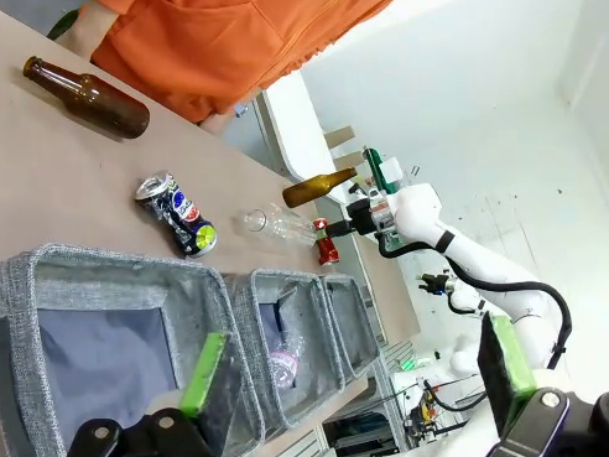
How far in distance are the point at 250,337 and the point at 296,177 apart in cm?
84.1

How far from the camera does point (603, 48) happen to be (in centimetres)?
282.8

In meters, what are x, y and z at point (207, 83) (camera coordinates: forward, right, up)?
(0.733, -0.166, 0.249)

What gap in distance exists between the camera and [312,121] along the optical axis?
5.988ft

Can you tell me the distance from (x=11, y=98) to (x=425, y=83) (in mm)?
3427

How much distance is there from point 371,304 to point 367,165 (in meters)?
0.76

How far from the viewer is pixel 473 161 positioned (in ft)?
12.98

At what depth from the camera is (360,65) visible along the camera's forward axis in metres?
3.08

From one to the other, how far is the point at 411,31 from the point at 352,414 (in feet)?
8.07

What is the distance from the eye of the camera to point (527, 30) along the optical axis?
2.97 meters

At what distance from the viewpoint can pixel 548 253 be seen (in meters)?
3.54

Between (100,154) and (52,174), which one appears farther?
(100,154)

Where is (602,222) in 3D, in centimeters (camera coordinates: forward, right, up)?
(337.4, 263.8, 3.5)

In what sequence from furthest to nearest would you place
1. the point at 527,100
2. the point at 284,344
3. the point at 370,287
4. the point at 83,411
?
the point at 527,100, the point at 370,287, the point at 284,344, the point at 83,411

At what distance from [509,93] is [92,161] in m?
4.00

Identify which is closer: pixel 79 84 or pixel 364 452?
pixel 79 84

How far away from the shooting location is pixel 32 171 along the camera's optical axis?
1.351 feet

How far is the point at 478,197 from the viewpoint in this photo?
388.8 centimetres

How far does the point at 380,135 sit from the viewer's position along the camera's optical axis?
3.96 meters

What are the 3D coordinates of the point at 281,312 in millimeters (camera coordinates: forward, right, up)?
(825, -42, -157)

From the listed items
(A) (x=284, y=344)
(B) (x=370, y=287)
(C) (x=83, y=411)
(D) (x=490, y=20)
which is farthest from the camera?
(D) (x=490, y=20)

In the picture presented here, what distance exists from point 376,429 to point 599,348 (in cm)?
222.1

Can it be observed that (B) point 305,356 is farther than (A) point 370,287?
No
